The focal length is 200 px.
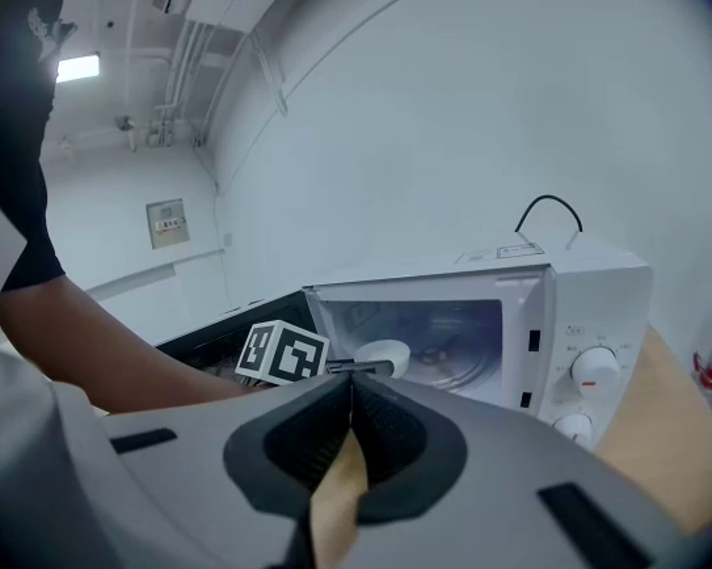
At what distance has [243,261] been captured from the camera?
1939 mm

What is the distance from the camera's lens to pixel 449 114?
1.621 feet

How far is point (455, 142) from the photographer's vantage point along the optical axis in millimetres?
521

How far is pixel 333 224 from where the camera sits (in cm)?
97.9

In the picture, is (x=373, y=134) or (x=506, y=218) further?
(x=373, y=134)

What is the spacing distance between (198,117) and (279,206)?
1.844 meters

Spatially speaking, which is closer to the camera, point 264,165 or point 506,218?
point 506,218

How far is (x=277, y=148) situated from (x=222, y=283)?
1.753 m

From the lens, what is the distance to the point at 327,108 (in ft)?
2.500

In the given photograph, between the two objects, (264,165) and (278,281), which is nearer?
(264,165)

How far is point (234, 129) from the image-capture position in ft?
4.507

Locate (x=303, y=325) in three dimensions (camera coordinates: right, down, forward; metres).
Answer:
(-0.089, 0.071, 0.329)

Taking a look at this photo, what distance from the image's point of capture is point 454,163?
1.807 feet

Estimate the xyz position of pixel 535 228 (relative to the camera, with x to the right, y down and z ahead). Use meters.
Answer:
(0.546, -0.161, 0.464)

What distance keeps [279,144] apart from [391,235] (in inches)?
38.34

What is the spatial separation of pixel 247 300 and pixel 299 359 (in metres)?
2.370

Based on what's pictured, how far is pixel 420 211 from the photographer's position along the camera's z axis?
687 mm
